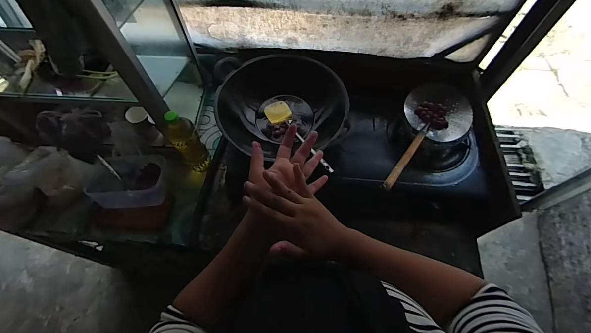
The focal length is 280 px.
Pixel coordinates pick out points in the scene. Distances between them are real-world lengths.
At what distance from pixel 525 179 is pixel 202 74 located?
195.3 cm

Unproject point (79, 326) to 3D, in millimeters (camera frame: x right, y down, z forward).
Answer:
(-1011, 749, 1329)

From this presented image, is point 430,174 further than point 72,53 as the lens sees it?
Yes

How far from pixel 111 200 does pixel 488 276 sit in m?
1.638

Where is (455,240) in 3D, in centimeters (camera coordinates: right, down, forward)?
(42.9, 19.8, 75.9)

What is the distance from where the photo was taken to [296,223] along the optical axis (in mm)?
383

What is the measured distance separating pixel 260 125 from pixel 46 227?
2.238 feet

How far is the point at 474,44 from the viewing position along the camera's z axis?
0.817 m

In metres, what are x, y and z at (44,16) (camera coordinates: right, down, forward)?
(-0.418, -0.249, 0.472)

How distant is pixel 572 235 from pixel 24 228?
208.9 cm

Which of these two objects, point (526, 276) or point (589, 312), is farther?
point (526, 276)

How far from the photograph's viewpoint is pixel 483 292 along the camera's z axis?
0.379 meters

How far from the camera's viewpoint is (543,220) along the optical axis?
1.455 metres

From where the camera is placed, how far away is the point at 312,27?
2.637 ft

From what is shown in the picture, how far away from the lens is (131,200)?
811 millimetres

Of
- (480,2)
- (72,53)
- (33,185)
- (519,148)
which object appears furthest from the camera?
(519,148)

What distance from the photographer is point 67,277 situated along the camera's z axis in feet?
4.726

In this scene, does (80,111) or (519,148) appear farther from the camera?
(519,148)

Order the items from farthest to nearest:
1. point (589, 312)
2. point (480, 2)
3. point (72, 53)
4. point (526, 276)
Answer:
point (526, 276) > point (589, 312) > point (480, 2) > point (72, 53)

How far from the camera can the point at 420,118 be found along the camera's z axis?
30.49 inches

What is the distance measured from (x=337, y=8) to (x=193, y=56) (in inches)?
18.45

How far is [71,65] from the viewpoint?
53.7cm

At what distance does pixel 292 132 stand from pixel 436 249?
57.0 centimetres
